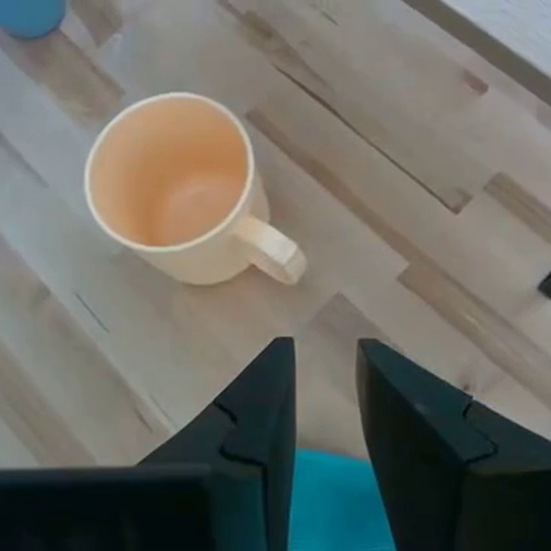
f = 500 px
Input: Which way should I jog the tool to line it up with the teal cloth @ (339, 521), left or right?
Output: right
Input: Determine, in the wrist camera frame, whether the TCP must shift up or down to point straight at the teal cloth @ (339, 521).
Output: down
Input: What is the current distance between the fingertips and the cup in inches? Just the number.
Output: 9.7
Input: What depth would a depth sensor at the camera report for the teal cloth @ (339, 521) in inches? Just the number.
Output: 10.6
